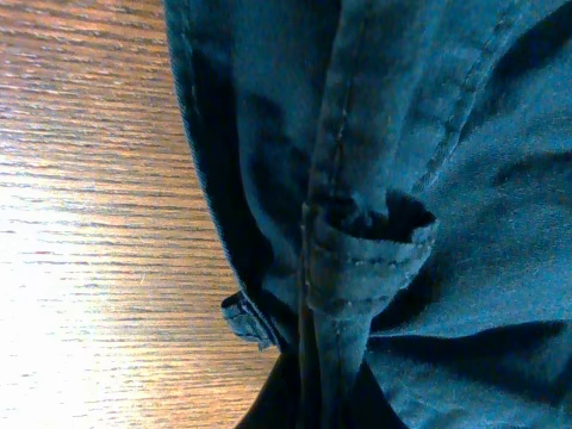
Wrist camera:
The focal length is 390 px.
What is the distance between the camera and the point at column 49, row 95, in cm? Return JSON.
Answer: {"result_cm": 7.1}
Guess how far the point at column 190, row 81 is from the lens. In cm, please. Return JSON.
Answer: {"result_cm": 7.1}
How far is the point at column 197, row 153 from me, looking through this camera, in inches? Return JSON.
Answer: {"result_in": 3.0}
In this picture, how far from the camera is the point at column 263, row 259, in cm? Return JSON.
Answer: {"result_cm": 8.6}
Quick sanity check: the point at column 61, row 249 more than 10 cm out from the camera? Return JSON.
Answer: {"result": false}
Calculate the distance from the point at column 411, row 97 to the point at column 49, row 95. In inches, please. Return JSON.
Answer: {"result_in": 2.6}
